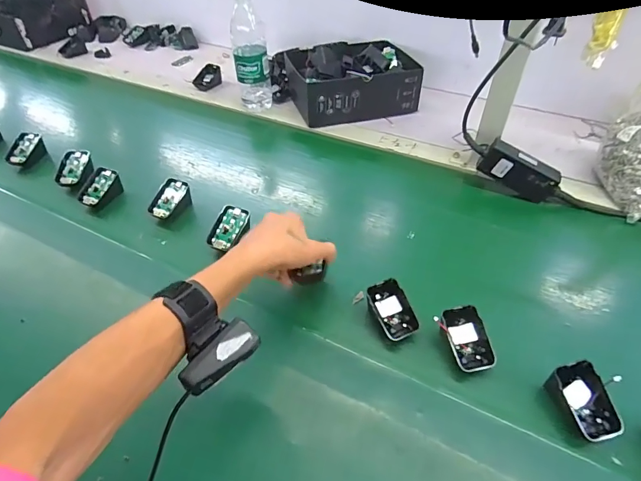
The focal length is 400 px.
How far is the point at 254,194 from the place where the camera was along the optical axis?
2.175 feet

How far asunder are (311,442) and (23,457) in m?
0.243

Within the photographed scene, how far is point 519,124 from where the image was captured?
796 millimetres

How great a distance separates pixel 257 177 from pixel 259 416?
16.20 inches

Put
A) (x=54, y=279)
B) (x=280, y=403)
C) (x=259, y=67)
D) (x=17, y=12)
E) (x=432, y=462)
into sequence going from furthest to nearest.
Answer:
(x=17, y=12) → (x=259, y=67) → (x=54, y=279) → (x=280, y=403) → (x=432, y=462)

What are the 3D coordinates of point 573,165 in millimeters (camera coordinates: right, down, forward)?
(455, -136, 718)

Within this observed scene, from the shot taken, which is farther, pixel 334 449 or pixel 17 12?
pixel 17 12

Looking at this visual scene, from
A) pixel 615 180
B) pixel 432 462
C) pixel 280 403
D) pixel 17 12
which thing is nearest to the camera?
pixel 432 462

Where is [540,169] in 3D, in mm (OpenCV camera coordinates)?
(333, -108, 603)

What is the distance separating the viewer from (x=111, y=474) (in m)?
0.378

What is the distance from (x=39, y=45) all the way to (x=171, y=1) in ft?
1.356

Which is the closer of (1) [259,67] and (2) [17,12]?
(1) [259,67]

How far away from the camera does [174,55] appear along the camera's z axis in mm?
1075

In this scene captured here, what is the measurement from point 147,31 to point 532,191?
1106 mm

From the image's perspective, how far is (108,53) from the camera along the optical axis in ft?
3.638

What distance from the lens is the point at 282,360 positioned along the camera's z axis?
1.465ft

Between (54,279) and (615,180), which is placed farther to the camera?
(615,180)

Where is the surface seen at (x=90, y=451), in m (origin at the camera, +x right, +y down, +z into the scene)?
(-0.158, 0.145, 0.273)

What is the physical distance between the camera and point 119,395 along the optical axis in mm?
285

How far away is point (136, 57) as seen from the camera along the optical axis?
3.602ft

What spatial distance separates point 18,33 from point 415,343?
135.6cm

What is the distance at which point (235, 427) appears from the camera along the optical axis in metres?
0.400

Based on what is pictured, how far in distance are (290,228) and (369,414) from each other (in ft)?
0.692
